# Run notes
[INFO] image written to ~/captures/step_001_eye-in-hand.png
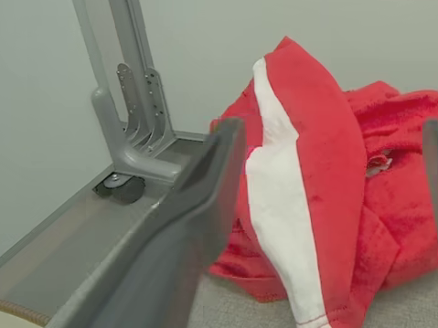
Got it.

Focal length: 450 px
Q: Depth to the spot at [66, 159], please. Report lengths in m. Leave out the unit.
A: 0.907
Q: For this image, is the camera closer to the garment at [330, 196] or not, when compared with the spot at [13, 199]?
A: yes
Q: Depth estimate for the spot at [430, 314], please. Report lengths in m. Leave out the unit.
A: 0.260
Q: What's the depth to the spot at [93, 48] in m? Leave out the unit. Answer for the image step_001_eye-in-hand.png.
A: 0.908
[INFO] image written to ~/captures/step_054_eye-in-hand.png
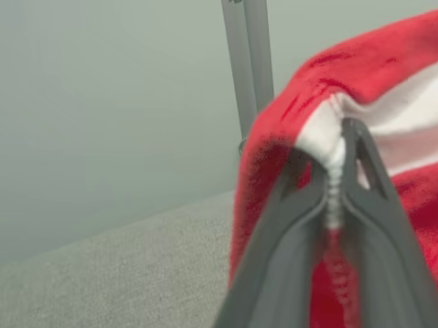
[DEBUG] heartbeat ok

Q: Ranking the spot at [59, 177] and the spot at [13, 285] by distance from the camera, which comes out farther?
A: spot at [59, 177]
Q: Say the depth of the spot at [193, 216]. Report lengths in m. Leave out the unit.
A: 0.435
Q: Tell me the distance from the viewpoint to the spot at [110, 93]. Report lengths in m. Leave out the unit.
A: 0.650
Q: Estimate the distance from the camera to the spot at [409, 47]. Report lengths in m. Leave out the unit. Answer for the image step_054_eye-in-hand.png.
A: 0.105
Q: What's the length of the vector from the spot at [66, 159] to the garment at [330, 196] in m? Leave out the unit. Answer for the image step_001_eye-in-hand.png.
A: 0.722
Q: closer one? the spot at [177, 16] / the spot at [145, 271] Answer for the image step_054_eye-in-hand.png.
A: spot at [145, 271]
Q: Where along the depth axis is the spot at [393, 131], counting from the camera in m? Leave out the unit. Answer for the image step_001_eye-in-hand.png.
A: 0.317
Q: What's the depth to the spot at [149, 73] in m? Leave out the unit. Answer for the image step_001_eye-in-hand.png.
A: 1.035
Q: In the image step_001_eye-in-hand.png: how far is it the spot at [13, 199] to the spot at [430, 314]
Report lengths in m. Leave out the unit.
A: 0.721
